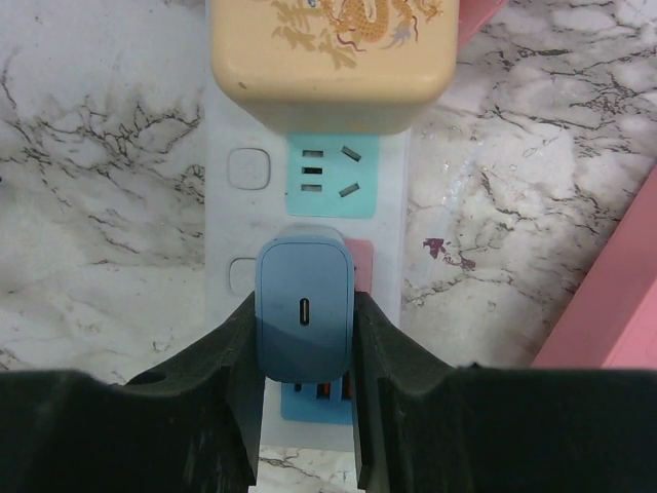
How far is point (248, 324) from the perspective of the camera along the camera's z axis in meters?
0.112

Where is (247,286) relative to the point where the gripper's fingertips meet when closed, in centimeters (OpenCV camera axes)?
(-2.7, -0.5, 0.8)

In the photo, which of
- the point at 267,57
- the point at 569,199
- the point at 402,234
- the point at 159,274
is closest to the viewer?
the point at 267,57

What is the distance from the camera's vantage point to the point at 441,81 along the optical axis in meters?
0.093

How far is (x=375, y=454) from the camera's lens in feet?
0.306

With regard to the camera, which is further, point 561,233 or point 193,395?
point 561,233

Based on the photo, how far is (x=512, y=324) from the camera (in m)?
0.182

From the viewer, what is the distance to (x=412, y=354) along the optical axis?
0.088 m

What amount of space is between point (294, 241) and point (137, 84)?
12.4 centimetres

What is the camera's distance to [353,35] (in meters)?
0.091

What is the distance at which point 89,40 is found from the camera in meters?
0.180

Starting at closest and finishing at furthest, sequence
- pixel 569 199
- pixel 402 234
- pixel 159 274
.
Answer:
pixel 402 234 < pixel 569 199 < pixel 159 274

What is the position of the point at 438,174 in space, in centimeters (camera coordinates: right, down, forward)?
(4.7, -3.3, 17.6)

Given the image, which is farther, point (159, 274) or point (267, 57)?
point (159, 274)

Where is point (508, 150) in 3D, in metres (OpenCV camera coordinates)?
(0.076, -0.042, 0.172)

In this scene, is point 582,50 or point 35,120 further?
point 35,120

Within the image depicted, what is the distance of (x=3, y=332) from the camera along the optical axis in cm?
20.5

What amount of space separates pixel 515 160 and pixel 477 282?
0.182ft

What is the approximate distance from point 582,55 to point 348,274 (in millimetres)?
139

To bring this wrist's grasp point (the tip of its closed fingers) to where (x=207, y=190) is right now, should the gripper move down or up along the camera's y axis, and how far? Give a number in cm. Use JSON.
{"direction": "up", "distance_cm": 4.2}

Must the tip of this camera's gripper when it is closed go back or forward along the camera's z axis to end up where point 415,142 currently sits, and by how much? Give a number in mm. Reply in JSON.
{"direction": "forward", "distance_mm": 26}

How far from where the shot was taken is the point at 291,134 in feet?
0.469

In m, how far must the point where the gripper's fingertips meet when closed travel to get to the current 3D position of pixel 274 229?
0.031

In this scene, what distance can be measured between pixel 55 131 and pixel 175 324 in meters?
0.107

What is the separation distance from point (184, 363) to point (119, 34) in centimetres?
16.6

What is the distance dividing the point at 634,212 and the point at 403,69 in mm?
127

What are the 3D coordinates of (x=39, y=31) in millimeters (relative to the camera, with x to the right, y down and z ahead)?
(-133, -99, 182)
